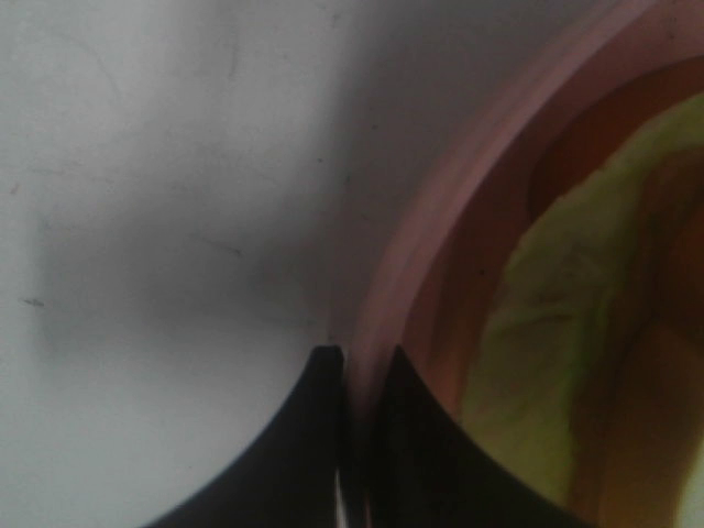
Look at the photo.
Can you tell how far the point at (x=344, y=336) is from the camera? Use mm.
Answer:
Roughly 141 millimeters
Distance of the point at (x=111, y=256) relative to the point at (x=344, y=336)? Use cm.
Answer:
Roughly 5.8 centimeters
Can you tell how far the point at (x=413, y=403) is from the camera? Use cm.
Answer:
Roughly 9.0 centimeters
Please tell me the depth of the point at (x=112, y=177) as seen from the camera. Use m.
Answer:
Roughly 0.114 meters
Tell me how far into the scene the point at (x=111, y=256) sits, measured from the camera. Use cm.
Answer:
Roughly 12.1 centimeters
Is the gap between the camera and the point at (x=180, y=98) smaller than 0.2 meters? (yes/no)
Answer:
Yes
